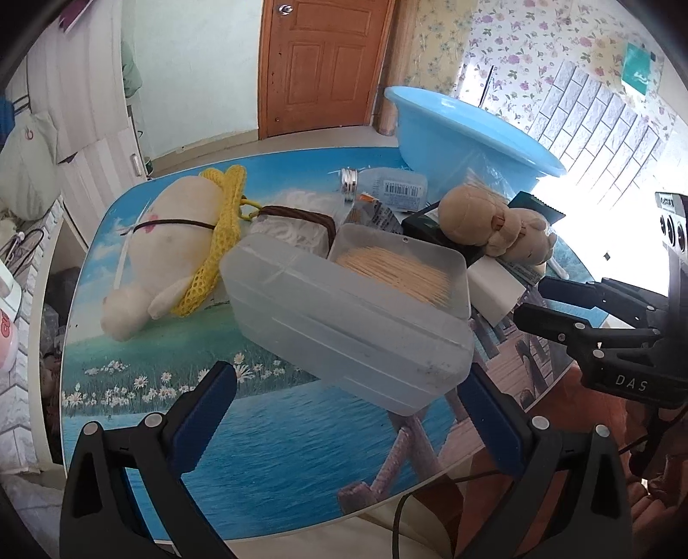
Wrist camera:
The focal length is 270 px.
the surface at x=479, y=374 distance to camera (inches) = 4
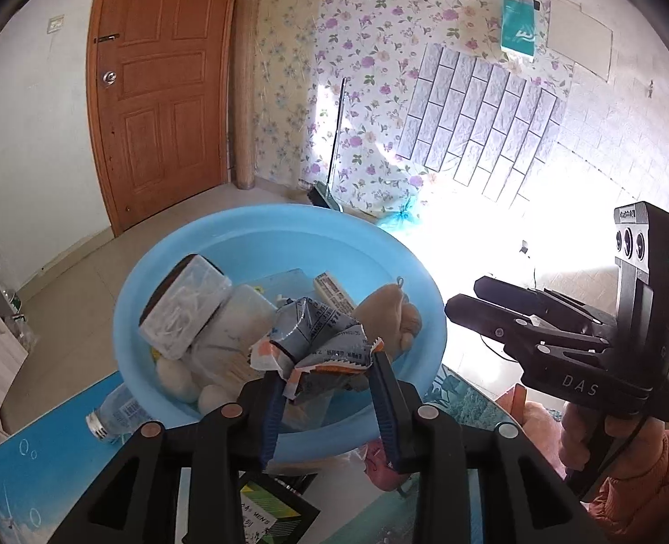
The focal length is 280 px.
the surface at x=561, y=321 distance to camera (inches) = 6
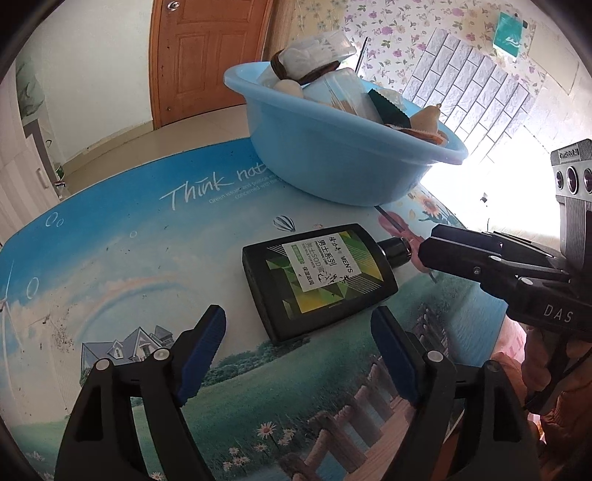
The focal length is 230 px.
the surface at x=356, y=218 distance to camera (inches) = 8
